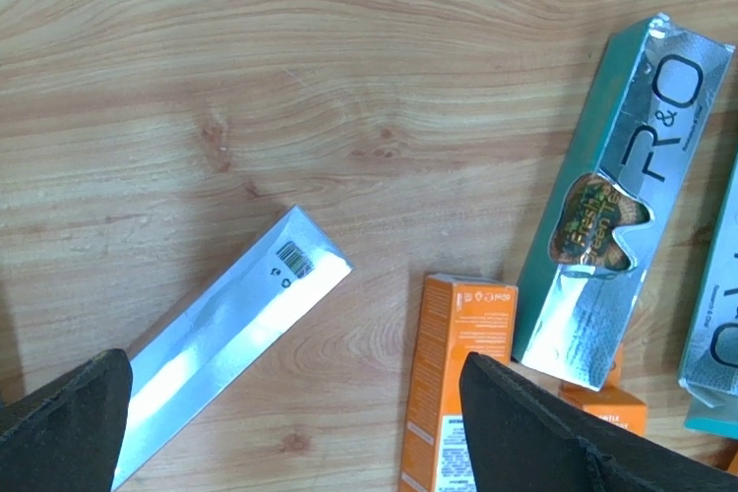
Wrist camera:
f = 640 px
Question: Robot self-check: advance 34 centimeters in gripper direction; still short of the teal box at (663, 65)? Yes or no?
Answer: No.

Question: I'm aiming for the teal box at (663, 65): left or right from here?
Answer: Right.

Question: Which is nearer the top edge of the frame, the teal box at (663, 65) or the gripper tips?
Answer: The teal box at (663, 65).

